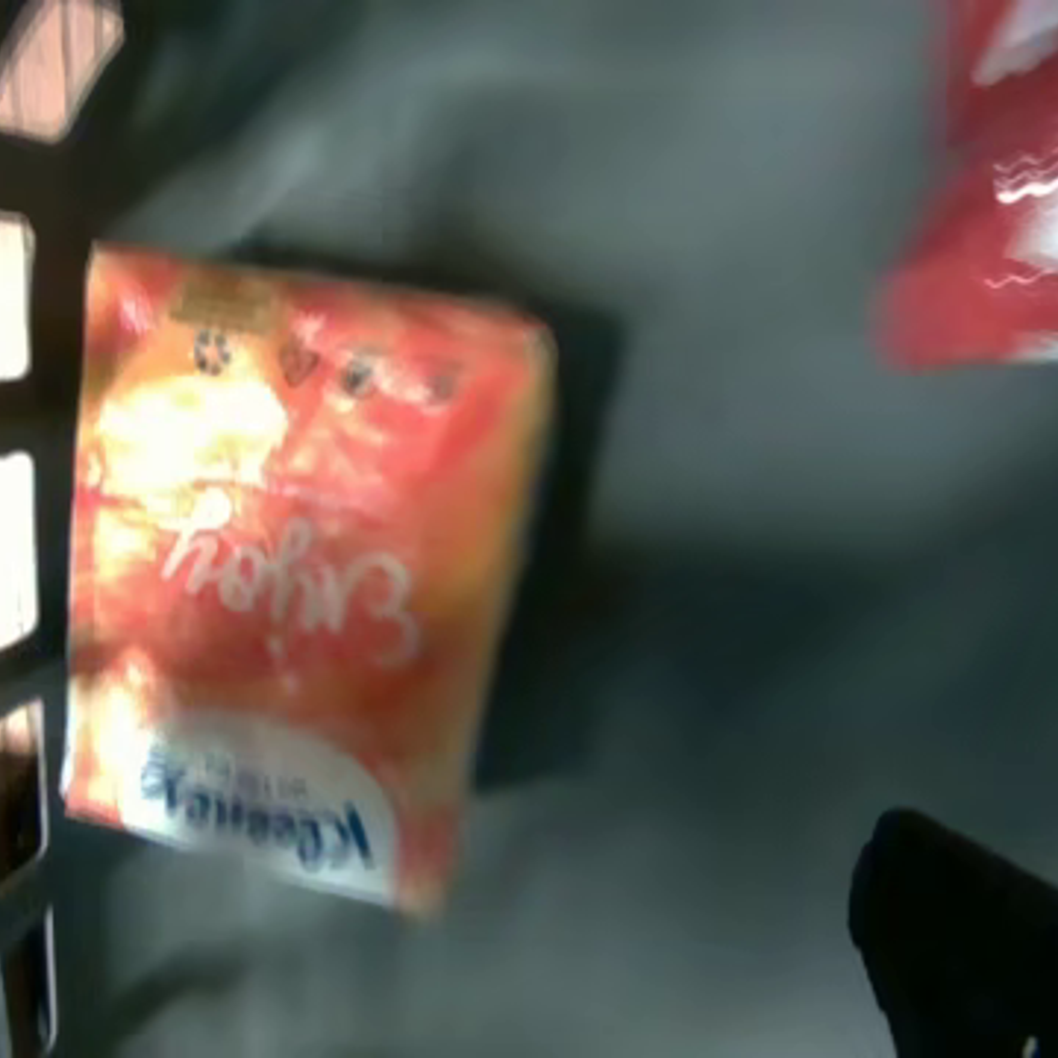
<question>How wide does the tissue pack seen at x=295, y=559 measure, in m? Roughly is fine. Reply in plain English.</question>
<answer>The breadth of the tissue pack seen at x=295, y=559 is about 0.05 m.</answer>
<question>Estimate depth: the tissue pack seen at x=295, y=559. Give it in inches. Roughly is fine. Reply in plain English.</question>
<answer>The camera is separated from the tissue pack seen at x=295, y=559 by 4 in.</answer>
